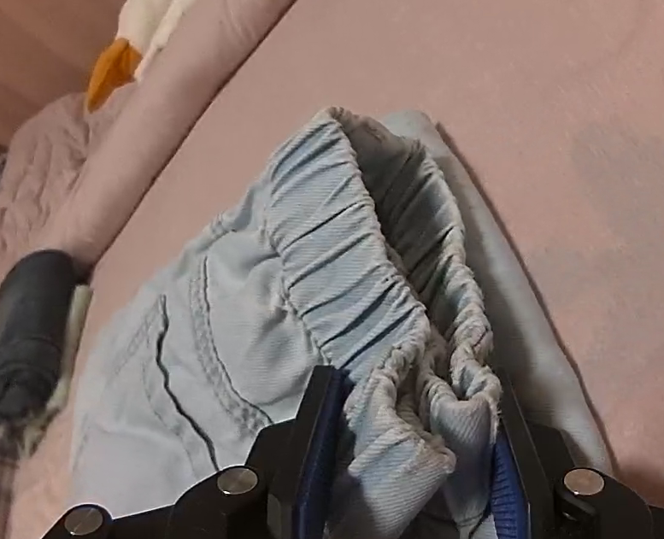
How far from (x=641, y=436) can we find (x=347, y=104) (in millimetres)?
215

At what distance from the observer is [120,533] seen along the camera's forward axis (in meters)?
0.07

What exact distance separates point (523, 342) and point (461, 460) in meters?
0.03

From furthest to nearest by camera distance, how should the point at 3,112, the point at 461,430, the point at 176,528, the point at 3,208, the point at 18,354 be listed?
the point at 3,112, the point at 3,208, the point at 18,354, the point at 461,430, the point at 176,528

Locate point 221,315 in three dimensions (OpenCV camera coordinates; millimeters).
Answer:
(-32, 13, 150)

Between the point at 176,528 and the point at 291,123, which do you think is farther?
the point at 291,123

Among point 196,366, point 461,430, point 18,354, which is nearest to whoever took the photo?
point 461,430

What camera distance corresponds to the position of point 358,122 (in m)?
0.14

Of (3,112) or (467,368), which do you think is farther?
(3,112)

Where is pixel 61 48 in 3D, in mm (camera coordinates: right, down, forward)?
(-782, -597, 1245)

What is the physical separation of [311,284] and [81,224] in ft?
2.03

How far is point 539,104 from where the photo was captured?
0.15 m

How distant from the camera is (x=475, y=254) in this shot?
13.2 centimetres

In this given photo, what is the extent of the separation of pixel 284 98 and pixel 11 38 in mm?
1352

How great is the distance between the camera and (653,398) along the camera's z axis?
0.283ft

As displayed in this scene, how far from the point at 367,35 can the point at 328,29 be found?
7.5cm

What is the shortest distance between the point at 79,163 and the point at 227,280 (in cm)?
106.4

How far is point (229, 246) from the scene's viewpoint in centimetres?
15.9

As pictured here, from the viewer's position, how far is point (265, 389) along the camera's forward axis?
5.29 inches

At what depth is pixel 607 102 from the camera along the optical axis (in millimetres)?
125

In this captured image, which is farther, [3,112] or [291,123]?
[3,112]

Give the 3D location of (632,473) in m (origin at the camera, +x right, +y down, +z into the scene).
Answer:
(0.056, 0.040, 0.083)

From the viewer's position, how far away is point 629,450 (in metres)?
0.09
